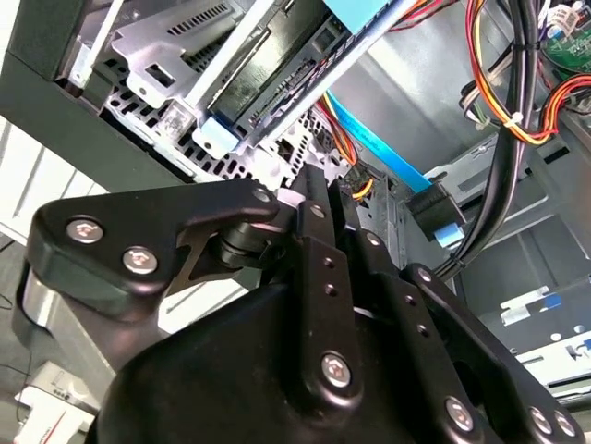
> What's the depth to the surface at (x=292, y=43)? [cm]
14.2 cm.
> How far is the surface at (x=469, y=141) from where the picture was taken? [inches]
12.2 in.
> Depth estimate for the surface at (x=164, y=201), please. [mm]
90 mm.
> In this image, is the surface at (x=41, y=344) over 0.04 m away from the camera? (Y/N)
Y.
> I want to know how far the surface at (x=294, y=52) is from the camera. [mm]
144 mm.
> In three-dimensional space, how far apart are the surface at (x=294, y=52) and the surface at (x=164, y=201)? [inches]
3.5 in.
